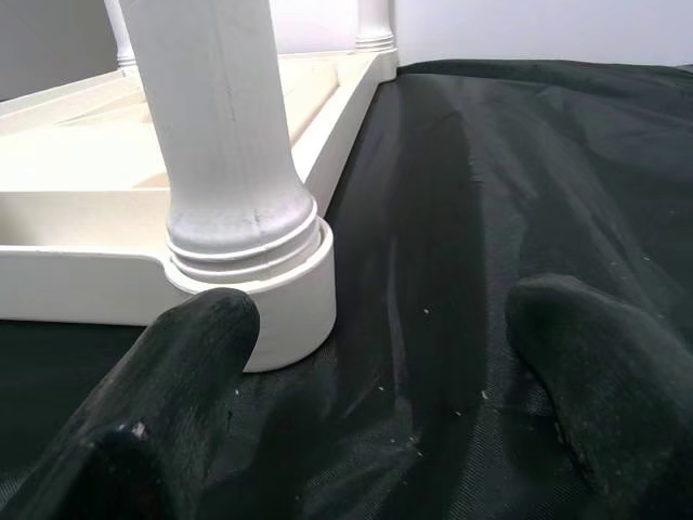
quick check: the spot at pixel [274, 173] or the spot at pixel [20, 325] closer to cam?
(1) the spot at pixel [20, 325]
(2) the spot at pixel [274, 173]
-> (2)
Give me the direct distance from the spot at pixel [416, 475] to the spot at pixel [417, 432].
-> 1.0 cm
Not the pixel distance, the real one: how far is the spot at pixel [365, 446] from the spot at pixel [513, 310]?
(1) 7.9 cm
(2) 4.8 cm
-> (2)
does the camera sit more than 15 cm from the spot at pixel [416, 475]
(1) No
(2) Yes
-> (1)
